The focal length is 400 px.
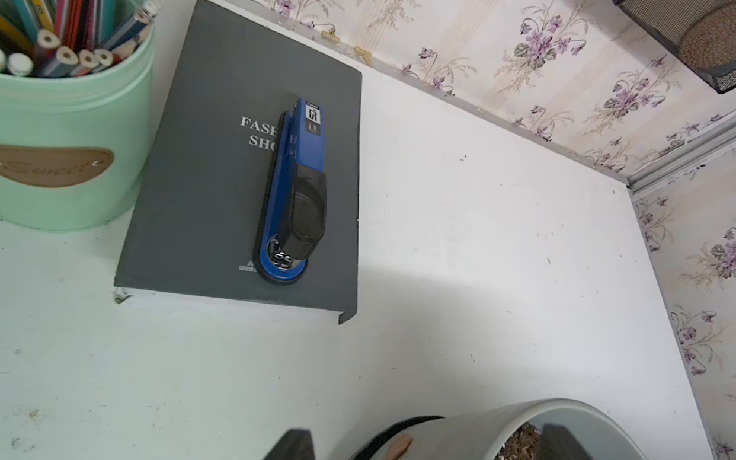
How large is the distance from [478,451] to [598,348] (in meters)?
0.417

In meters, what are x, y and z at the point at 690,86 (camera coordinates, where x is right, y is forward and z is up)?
(0.560, 0.606, 0.233)

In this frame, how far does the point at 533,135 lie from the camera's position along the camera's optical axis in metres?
0.702

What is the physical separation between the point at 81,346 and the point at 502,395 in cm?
37.0

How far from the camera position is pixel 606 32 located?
0.532m

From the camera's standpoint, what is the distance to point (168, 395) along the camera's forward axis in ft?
1.006

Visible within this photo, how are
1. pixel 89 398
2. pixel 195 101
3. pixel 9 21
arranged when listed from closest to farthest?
pixel 9 21, pixel 89 398, pixel 195 101

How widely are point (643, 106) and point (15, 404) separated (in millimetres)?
854

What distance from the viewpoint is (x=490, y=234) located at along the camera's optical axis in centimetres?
51.7

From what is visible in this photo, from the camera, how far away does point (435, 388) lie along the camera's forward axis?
1.292 feet

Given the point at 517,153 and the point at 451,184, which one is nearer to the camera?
the point at 451,184

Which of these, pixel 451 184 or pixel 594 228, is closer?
pixel 451 184

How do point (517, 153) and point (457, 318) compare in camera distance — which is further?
point (517, 153)

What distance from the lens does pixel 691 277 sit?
27.47 inches

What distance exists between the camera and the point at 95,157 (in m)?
0.260

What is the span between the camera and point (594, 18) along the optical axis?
515 millimetres

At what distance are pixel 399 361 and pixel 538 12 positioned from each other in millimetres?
465

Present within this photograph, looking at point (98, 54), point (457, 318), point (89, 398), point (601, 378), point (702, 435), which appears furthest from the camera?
point (702, 435)

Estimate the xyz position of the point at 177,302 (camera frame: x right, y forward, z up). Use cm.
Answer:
(-14.1, 33.1, -5.1)

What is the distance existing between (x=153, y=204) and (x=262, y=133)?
10.7cm

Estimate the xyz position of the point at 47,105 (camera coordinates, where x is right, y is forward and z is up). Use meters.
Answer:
(-0.148, 0.212, 0.055)

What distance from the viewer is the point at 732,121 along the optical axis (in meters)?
0.648

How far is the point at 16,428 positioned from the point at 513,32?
0.617 m
